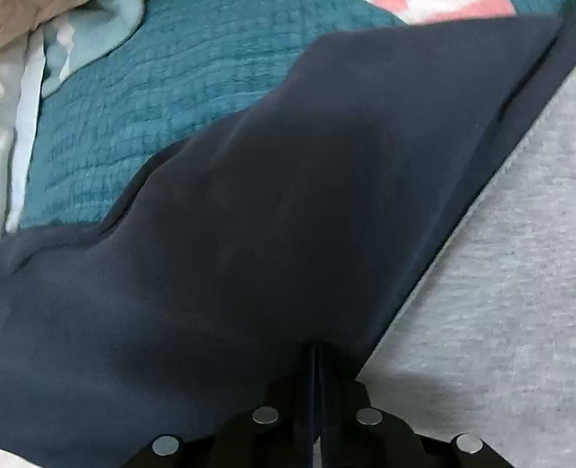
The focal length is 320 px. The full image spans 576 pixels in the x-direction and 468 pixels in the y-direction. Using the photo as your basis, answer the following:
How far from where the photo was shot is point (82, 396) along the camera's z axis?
0.124m

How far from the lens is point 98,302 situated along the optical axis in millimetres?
129

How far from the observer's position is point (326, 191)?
0.108 m

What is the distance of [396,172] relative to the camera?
0.102 m

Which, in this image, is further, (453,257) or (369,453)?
(453,257)

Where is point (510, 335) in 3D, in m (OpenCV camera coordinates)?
(0.082, 0.035, 0.092)

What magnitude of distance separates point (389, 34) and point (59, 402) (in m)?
0.243

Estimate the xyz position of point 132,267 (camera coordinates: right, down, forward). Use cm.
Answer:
(-6.6, 1.2, 12.4)

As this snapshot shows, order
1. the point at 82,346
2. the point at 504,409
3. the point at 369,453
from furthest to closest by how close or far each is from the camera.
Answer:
the point at 82,346, the point at 504,409, the point at 369,453

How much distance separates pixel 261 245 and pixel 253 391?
54mm

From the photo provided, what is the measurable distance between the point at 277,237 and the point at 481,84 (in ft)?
0.322

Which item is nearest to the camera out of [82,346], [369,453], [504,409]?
[369,453]

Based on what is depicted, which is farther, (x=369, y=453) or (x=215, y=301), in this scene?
(x=215, y=301)

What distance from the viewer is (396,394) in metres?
0.100

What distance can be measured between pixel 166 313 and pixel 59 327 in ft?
0.253

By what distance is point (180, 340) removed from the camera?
116mm

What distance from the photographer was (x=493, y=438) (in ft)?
0.288

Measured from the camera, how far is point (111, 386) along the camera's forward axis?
0.121 m

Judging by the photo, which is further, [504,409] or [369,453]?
[504,409]

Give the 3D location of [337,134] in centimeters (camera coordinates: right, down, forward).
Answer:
(1.7, -3.5, 10.8)

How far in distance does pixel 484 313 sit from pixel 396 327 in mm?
34

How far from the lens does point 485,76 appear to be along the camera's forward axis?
0.317 ft

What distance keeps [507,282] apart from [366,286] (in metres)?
0.054
